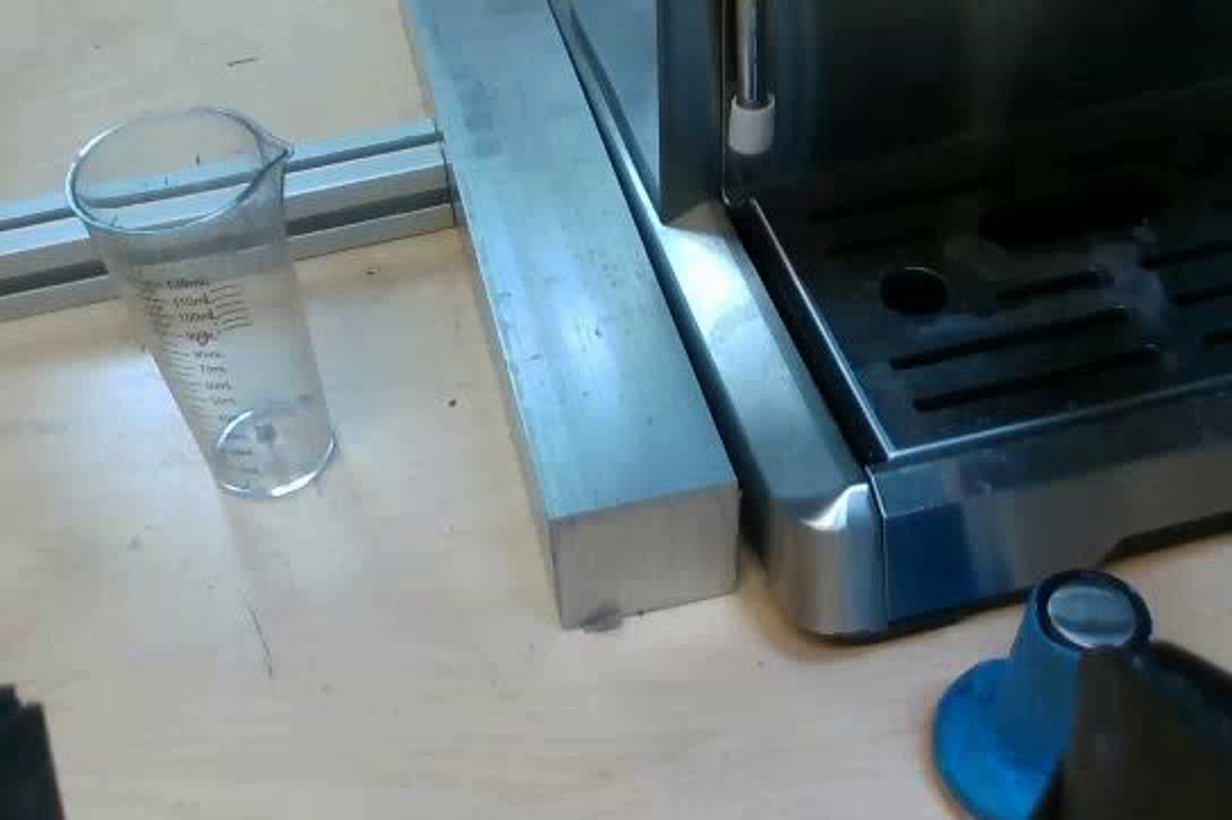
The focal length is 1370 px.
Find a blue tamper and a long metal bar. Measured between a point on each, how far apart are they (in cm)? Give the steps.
Blue tamper: pixel (1040, 710), depth ≈ 31.1 cm
Long metal bar: pixel (565, 268), depth ≈ 41.5 cm
Difference across the image ≈ 15.5 cm
Depth difference = 41.5 − 31.1 = 10.4 cm
Distance = √(difference across the image² + depth difference²) = √(15.5² + 10.4²) = 18.7 cm
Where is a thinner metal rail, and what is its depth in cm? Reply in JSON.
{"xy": [55, 245], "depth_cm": 48.8}
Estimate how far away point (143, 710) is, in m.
0.390
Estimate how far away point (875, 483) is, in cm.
34.5
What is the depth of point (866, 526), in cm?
34.4
